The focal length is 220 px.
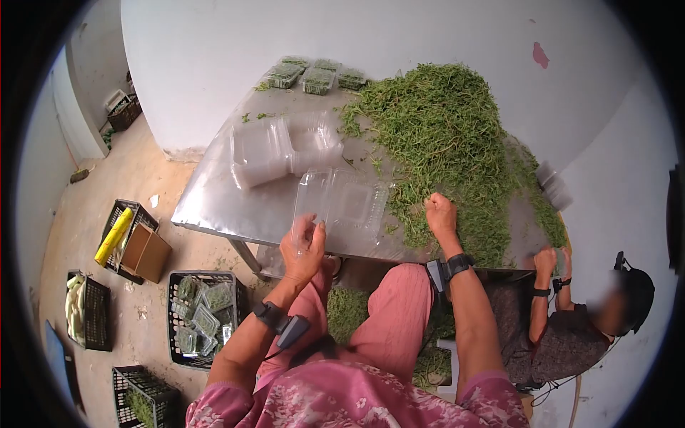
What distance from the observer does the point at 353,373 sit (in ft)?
0.945

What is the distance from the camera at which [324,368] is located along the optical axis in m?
0.312

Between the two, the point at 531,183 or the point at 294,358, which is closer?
the point at 294,358

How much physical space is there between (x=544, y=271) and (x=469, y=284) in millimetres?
435

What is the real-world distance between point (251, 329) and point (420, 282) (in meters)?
0.328

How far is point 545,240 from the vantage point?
25.02 inches

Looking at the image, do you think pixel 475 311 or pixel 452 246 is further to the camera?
pixel 452 246

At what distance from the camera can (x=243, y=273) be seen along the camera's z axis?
111.2 cm

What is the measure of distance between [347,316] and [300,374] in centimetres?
83.6

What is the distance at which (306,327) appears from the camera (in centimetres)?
34.4

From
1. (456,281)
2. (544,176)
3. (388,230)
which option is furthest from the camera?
(544,176)

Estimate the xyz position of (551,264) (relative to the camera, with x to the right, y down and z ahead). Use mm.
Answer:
(681, 149, 496)

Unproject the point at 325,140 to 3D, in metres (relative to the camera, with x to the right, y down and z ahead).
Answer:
(-0.057, -0.184, 0.481)

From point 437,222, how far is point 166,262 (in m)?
1.484

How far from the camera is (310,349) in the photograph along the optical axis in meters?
0.425

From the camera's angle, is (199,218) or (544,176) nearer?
(199,218)

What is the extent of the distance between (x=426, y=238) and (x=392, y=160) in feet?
0.790

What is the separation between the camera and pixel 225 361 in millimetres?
248

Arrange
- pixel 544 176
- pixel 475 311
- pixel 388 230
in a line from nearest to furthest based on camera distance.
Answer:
pixel 475 311
pixel 388 230
pixel 544 176

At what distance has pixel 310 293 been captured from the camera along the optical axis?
0.528 m

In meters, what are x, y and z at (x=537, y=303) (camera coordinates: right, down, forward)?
(0.616, 0.275, 0.485)

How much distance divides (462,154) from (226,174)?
25.18 inches

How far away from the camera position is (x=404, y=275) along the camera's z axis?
1.415 feet
